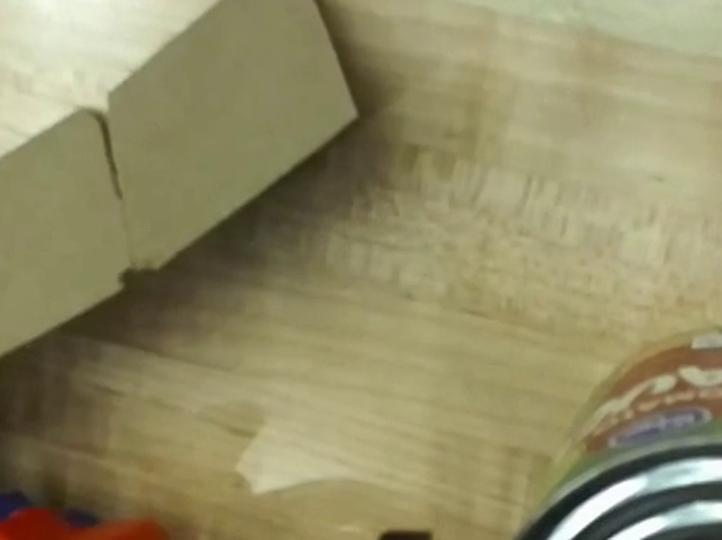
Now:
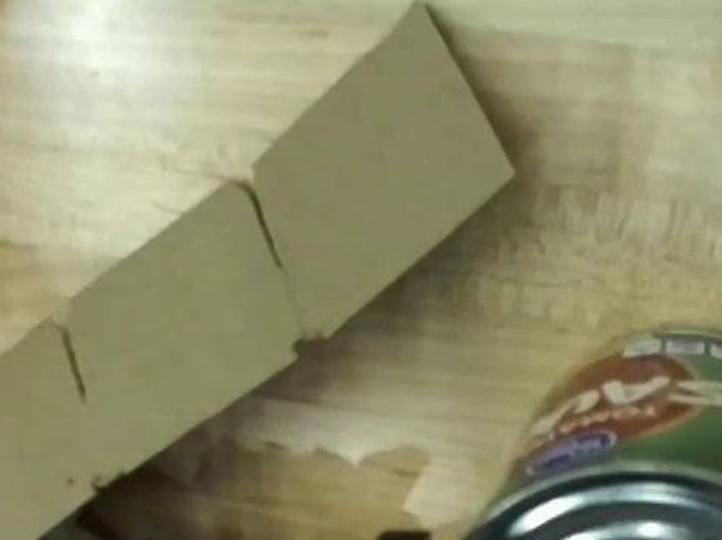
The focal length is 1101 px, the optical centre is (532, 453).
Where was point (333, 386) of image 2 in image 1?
[175, 335]
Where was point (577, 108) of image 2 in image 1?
[440, 69]
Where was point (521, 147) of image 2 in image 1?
[382, 103]
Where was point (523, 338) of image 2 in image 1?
[370, 300]
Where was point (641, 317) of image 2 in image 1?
[488, 289]
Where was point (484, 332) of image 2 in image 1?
[331, 291]
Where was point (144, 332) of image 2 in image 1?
out of view
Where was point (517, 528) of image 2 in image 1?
moved
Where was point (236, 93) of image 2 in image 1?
[97, 18]
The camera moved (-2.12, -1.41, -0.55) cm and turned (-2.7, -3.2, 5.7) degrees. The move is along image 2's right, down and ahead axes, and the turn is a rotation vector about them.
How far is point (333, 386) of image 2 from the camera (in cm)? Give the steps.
Same point in image 1: (175, 335)
Lens distortion: small
Without the rotation = (175, 335) rotated by (2.7, 3.2, -5.7) degrees = (228, 317)
Shift in x = 228 − 333 = -105 px
Pixels from centre = 228 − 532 = -304 px
Depth = (focal length × move right − pixels from centre × move ahead) ÷ shift = (1101 × (-2.12) − (-304) × (-0.55)) ÷ (-105) = (-2334.12 − 167.2) ÷ (-105) = -2501.32 ÷ (-105) = 23.8 cm
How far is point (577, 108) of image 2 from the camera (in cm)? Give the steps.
Same point in image 1: (440, 69)
Lens distortion: small
Without the rotation = (440, 69) rotated by (2.7, 3.2, -5.7) degrees = (460, 20)
Shift in x = 460 − 577 = -117 px
Pixels from centre = 460 − 532 = -72 px
Depth = (focal length × move right − pixels from centre × move ahead) ÷ shift = (1101 × (-2.12) − (-72) × (-0.55)) ÷ (-117) = (-2334.12 − 39.6) ÷ (-117) = -2373.72 ÷ (-117) = 20.3 cm
